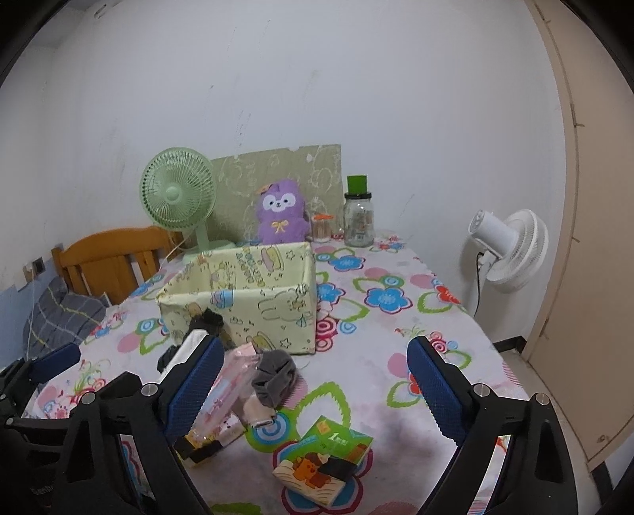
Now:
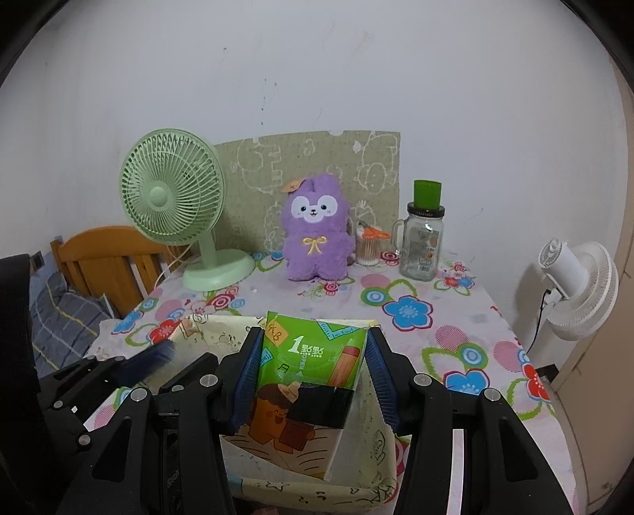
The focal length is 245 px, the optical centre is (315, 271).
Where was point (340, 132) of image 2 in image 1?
[296, 148]
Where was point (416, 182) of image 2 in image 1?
[349, 177]
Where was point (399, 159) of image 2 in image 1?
[340, 163]
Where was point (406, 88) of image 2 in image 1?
[344, 111]
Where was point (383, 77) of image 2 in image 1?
[327, 104]
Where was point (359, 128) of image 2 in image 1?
[310, 144]
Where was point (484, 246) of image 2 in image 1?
[419, 225]
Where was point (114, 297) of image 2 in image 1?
[113, 295]
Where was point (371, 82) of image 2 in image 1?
[318, 109]
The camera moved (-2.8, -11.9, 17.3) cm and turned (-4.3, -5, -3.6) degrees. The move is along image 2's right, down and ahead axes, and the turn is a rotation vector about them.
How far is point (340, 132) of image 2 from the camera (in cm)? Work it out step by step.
Match in image 1: (296, 148)
Lens distortion: too large to triangulate
Estimated depth ≈ 46.2 cm
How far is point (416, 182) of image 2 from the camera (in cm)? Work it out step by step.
Match in image 1: (349, 177)
Lens distortion: too large to triangulate
Estimated depth ≈ 38.3 cm
